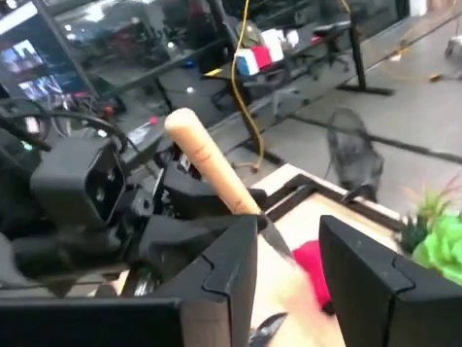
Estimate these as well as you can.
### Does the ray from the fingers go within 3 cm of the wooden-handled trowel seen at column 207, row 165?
No.

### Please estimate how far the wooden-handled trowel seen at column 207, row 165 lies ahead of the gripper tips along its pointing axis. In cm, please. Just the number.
8.0

